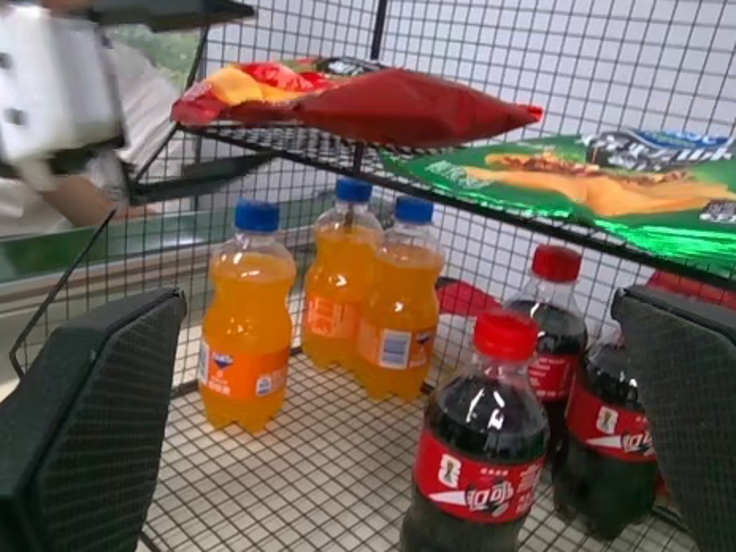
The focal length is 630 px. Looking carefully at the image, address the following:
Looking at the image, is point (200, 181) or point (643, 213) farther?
point (200, 181)

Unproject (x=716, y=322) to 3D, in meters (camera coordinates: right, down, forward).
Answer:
(0.043, 0.006, 0.080)

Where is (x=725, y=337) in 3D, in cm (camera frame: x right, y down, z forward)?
(4.4, 0.7, 7.8)

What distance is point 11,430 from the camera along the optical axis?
0.197ft

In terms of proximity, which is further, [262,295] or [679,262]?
[262,295]

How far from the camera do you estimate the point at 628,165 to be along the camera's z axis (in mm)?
307

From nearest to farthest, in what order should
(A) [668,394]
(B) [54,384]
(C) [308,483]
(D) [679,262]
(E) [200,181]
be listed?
(B) [54,384]
(A) [668,394]
(D) [679,262]
(E) [200,181]
(C) [308,483]

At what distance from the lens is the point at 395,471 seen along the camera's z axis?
42.3 cm

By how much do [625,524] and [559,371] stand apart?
4.02 inches

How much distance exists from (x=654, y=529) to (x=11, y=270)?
0.493m

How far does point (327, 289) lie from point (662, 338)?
0.424 metres

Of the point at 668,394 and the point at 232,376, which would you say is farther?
the point at 232,376

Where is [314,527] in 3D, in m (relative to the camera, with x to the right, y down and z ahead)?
(-0.031, 0.147, 0.364)

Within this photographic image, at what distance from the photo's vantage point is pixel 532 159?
31.0 centimetres

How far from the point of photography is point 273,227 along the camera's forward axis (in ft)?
1.348

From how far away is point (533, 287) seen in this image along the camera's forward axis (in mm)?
427

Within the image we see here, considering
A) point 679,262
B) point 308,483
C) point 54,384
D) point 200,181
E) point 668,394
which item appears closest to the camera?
point 54,384

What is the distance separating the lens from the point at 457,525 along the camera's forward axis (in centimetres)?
30.9

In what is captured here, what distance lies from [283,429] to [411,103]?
0.271 m

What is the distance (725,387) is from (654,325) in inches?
0.67

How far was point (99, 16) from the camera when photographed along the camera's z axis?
252mm

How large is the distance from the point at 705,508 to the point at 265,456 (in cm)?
36.8

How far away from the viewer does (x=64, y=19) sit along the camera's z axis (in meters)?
0.231
